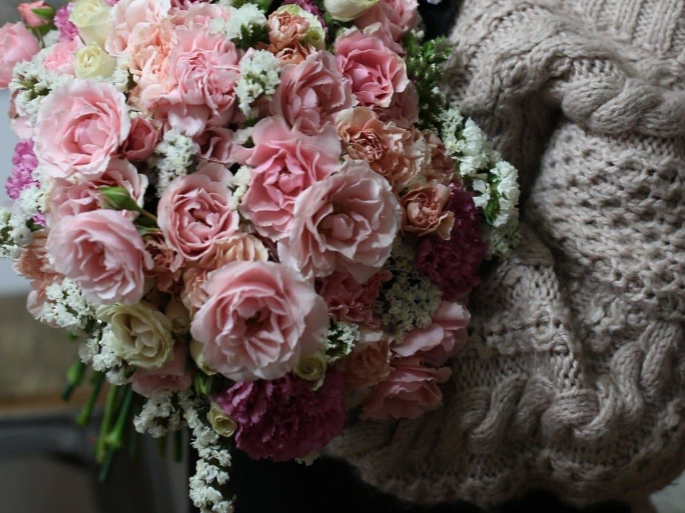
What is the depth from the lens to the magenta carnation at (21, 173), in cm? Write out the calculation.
Edge pixels: (30, 139), (15, 199)
Physical span parallel to the image plane ≈ 3.8 cm
Span in pixels = √((30 − 15)² + (199 − 139)²) = 62 px
Focal length ≈ 1270 px
Depth = focal length × physical span / span in pixels = 1270 × 3.8 / 62 = 77.8 cm
